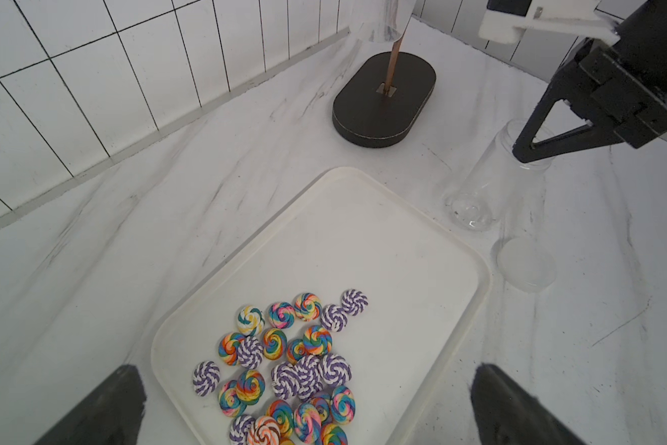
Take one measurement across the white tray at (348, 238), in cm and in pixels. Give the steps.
Real size ≈ 22.6 cm
Edges: (215, 272), (421, 414)
Size in the image = √((421 − 215)² + (414 − 272)²) = 250 px
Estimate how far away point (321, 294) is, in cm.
35.1
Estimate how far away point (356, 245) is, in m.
0.384
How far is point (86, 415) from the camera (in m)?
0.070
